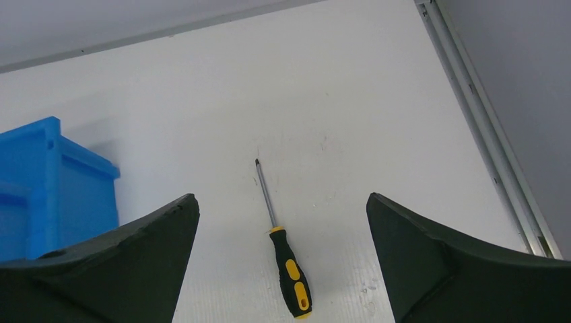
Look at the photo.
Between the blue bin at pixel (58, 205) and the image centre, which has the larger pixel x-coordinate, the centre or the object?
Options: the centre | the object
the centre
Sliding the blue bin at pixel (58, 205) straight sideways out of the frame, which way is the longer trip, right or left?
Options: right | left
right
